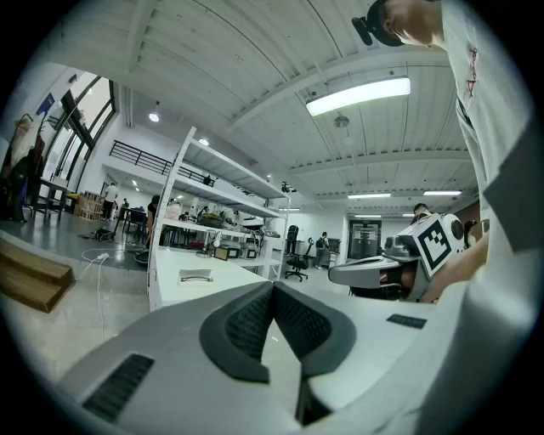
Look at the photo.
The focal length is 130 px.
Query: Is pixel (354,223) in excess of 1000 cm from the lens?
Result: nope
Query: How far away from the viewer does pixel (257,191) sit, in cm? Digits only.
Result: 239.1
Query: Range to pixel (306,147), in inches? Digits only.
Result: 94.3
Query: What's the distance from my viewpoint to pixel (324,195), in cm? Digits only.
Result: 459.8
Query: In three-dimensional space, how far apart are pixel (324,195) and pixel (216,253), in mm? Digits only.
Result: 4447
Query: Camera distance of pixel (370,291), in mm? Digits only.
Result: 146
